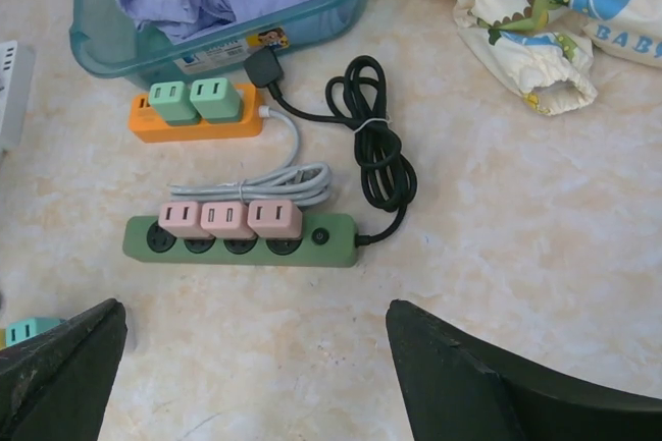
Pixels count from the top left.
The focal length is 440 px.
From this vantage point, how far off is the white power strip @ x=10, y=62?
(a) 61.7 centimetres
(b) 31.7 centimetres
(a)
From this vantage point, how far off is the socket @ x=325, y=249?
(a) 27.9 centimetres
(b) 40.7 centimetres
(b)
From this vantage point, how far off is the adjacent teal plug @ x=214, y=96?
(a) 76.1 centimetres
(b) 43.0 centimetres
(b)
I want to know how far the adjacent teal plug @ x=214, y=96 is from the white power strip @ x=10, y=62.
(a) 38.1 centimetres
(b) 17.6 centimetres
(a)
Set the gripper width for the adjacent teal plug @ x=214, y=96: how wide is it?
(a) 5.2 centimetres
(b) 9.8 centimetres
(a)
